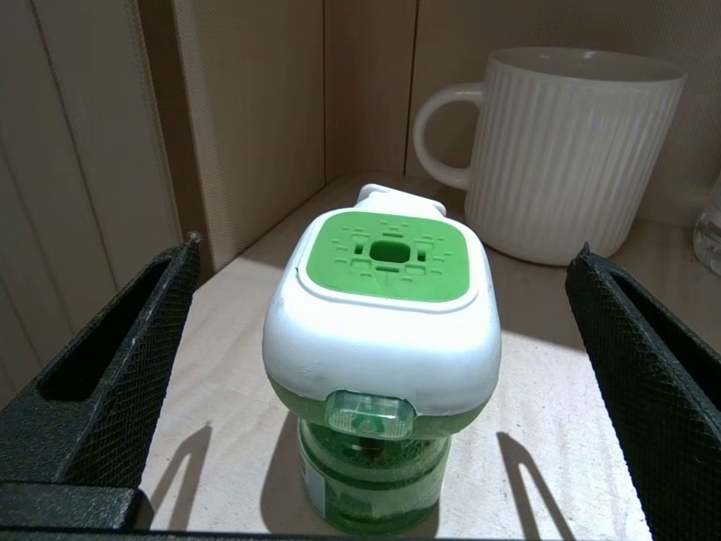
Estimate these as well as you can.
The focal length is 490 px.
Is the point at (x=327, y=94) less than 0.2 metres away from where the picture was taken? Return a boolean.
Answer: false
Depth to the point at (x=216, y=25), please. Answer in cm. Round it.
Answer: The point at (x=216, y=25) sits about 20 centimetres away.
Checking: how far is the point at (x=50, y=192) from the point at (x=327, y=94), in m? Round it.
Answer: Estimated: 0.44 metres.
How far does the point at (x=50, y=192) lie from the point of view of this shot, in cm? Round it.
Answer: Around 58 centimetres.
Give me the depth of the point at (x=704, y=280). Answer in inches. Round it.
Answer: About 10 inches from the camera.
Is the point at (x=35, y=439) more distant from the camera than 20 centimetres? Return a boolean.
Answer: false
